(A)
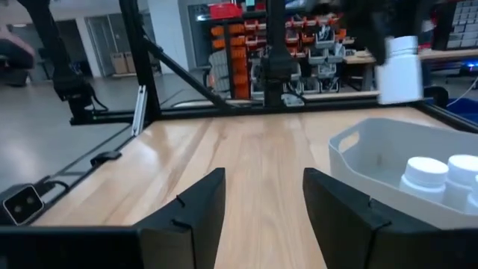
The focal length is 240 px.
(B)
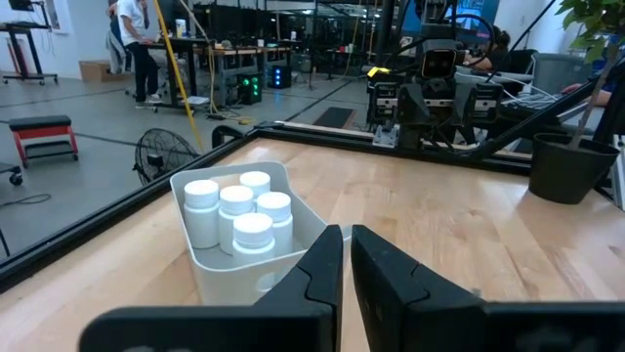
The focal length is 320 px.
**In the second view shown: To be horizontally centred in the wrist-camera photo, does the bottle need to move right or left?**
Right

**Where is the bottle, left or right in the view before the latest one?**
Right

